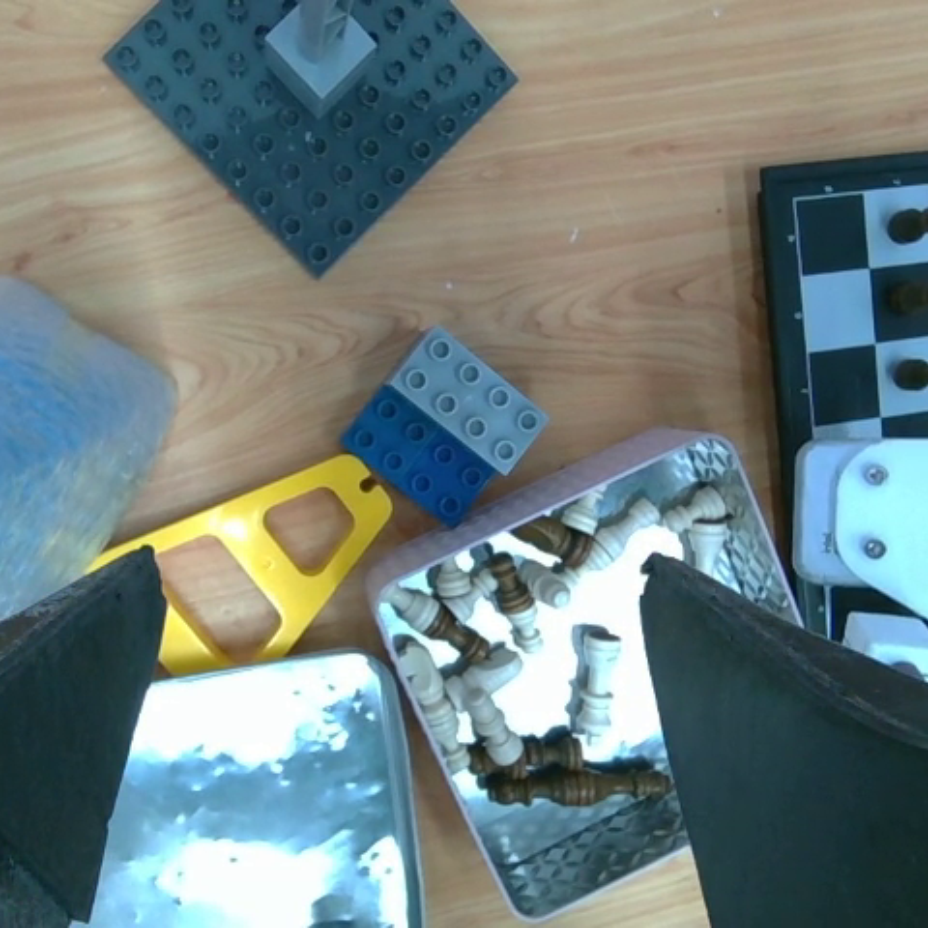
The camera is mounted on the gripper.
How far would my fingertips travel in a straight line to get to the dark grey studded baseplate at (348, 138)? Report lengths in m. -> It measures 0.272 metres.
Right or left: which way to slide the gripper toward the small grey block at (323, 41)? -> The small grey block at (323, 41)? left.
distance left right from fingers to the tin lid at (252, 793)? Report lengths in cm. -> 7.1 centimetres left, approximately.
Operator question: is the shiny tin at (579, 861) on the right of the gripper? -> Yes
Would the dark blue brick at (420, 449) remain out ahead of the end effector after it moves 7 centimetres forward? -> Yes
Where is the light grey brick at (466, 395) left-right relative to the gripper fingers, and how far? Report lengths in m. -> For the light grey brick at (466, 395): 0.025 metres right.
